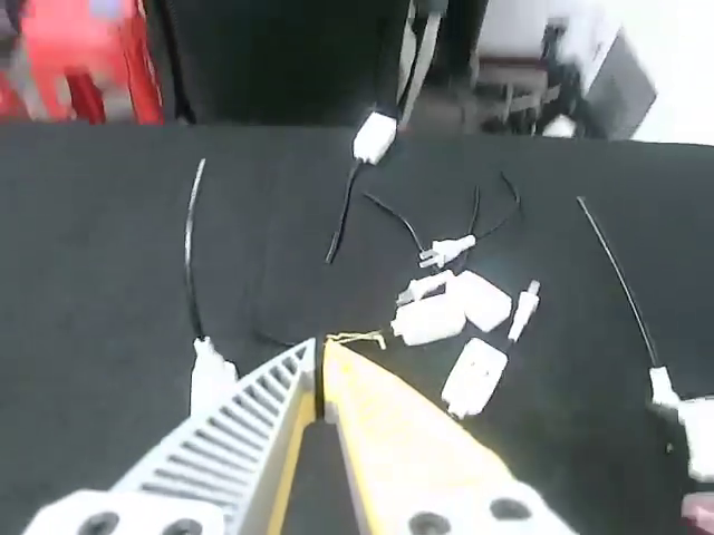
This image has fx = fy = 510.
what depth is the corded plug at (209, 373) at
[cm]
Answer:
Depth: 35.4 cm.
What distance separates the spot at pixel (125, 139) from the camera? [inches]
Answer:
I'd estimate 20.9 in.
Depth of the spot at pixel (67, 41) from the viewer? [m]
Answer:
Roughly 1.123 m from the viewpoint.
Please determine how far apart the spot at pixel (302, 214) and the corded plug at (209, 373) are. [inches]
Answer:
It comes to 7.3 in.
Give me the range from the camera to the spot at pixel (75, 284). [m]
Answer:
Approximately 0.429 m.
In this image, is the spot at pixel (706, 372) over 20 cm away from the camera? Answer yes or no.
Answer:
Yes.
